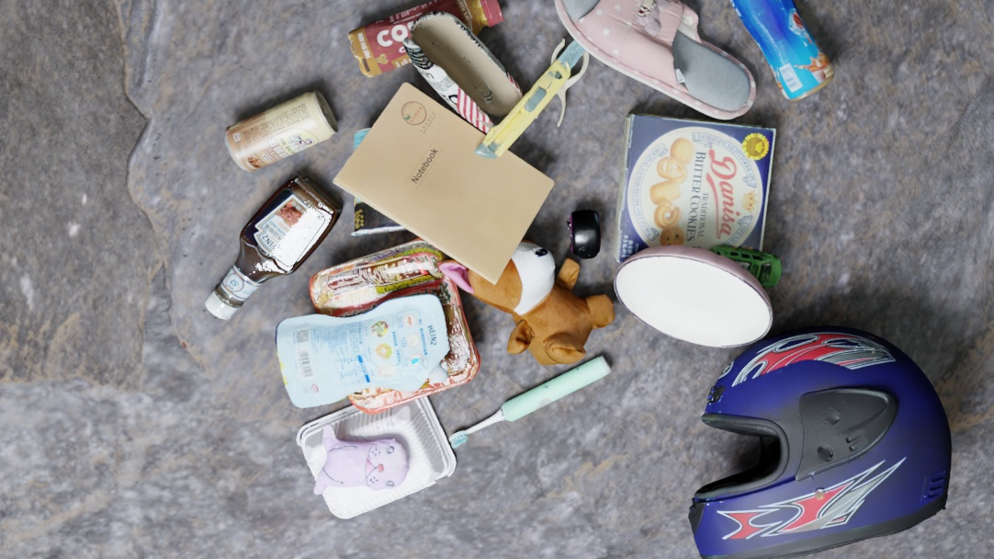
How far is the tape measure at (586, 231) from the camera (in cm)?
102.7
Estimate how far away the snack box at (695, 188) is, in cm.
103.6
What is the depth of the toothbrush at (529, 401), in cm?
107.0
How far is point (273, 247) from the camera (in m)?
0.99
